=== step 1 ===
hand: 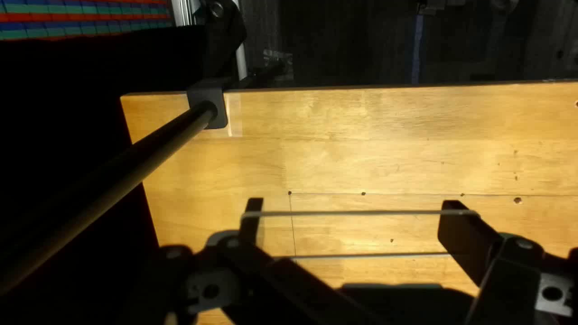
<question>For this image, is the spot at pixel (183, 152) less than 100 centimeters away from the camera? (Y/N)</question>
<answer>Y</answer>
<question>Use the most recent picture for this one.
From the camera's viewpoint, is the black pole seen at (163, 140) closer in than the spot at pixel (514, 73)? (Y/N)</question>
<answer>Y</answer>
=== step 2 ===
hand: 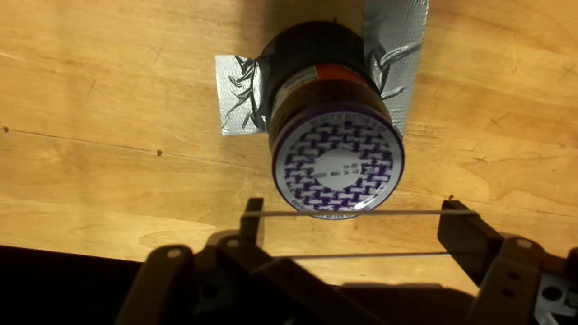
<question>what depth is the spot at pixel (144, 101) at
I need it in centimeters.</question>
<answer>Approximately 28.3 centimeters.</answer>
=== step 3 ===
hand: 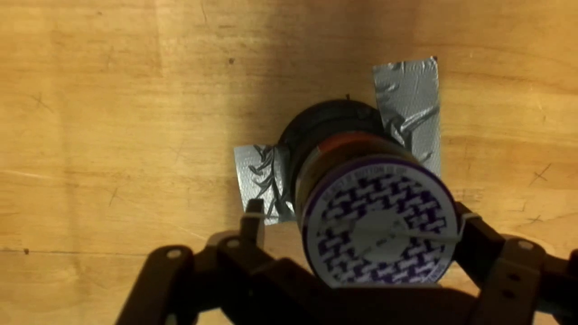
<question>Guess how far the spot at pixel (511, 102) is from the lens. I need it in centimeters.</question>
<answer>About 25.8 centimeters.</answer>
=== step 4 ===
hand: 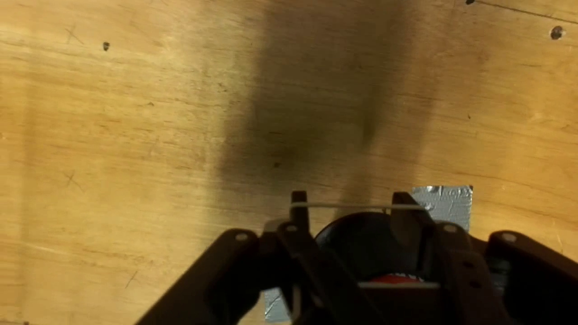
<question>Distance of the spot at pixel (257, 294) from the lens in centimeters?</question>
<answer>It's about 11.8 centimeters away.</answer>
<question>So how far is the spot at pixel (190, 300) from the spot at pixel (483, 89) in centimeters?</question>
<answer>Estimated: 24.8 centimeters.</answer>
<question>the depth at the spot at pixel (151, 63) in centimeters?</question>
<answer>The spot at pixel (151, 63) sits about 23.1 centimeters away.</answer>
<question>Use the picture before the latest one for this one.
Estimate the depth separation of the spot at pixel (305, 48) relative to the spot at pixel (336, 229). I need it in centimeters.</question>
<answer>Just about 11.1 centimeters.</answer>
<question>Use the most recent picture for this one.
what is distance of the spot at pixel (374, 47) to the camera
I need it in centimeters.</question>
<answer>The camera is 23.5 centimeters from the spot at pixel (374, 47).</answer>
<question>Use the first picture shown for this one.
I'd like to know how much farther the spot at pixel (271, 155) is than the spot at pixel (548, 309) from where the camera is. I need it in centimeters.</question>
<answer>About 34.4 centimeters.</answer>
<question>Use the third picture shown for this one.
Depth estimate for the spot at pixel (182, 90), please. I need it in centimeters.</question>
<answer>Looks like 25.5 centimeters.</answer>
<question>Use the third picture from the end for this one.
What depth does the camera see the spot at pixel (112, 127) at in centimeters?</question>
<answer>About 29.5 centimeters from the camera.</answer>
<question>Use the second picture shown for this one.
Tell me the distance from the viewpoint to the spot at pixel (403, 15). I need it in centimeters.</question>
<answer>25.2 centimeters from the camera.</answer>
